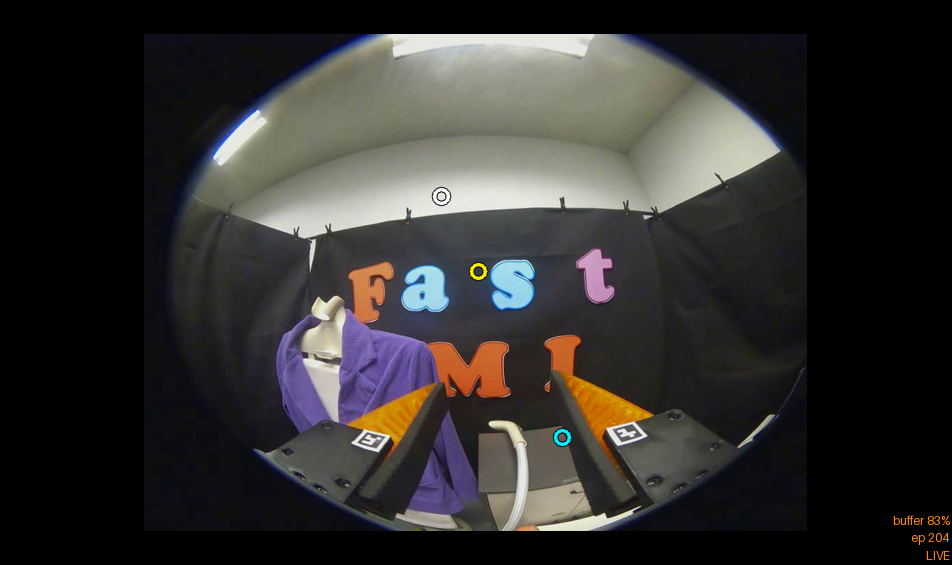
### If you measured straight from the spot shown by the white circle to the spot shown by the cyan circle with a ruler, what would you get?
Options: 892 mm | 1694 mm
1694 mm

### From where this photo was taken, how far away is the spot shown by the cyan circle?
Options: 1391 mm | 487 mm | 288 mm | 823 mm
487 mm

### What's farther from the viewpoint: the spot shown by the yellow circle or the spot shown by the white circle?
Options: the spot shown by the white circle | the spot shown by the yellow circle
the spot shown by the white circle

